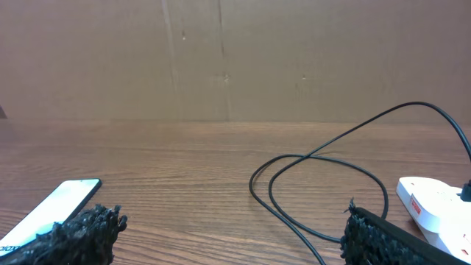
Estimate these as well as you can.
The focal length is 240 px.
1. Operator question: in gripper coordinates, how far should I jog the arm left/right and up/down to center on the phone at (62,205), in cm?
It's 28.0 cm left and 19.8 cm down.
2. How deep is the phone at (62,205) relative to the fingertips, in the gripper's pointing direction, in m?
Estimated 0.228 m.
